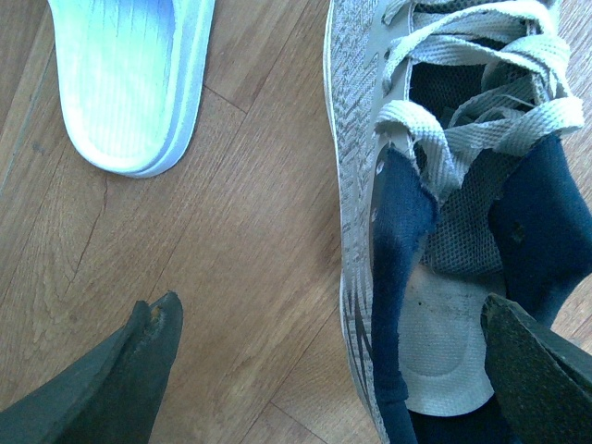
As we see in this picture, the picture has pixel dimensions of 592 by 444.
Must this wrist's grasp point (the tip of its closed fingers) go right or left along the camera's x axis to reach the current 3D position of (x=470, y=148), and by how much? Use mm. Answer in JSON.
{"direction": "right", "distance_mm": 42}

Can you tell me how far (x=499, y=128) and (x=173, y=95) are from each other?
15.9cm

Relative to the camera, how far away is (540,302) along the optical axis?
0.09 meters

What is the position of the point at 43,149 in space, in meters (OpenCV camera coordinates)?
(-0.171, -0.052, 0.247)

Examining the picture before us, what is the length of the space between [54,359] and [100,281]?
0.08 metres

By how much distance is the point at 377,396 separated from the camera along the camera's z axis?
0.375ft

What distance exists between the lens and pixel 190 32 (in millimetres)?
191

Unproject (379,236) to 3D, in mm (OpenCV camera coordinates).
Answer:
(19, 2, 86)

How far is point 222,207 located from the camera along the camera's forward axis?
22.1 cm

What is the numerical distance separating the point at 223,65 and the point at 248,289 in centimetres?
13.1

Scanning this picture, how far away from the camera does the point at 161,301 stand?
9.2 cm

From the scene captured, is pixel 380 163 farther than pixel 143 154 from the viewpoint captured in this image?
No

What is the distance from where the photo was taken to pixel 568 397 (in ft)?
0.23

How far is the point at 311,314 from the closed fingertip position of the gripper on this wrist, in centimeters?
12.0

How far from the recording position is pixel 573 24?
0.544ft

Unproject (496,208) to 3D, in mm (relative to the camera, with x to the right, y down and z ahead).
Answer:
(55, -5, 100)

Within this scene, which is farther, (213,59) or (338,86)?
(213,59)

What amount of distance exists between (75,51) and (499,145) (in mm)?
223

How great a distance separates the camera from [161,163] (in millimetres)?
212

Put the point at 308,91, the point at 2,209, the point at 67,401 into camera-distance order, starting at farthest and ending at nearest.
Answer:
the point at 2,209 → the point at 308,91 → the point at 67,401

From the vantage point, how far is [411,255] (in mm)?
87

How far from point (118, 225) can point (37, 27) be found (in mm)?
137

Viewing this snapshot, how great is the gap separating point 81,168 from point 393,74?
0.22m

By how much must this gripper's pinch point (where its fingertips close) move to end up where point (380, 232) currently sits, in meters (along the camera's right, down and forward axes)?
(0.011, -0.020, -0.016)

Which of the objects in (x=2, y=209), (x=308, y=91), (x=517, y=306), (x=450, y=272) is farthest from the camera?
(x=2, y=209)

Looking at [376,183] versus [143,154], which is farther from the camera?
[143,154]

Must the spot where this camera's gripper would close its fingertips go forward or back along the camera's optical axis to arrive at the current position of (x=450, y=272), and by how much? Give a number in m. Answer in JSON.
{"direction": "forward", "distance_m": 0.044}
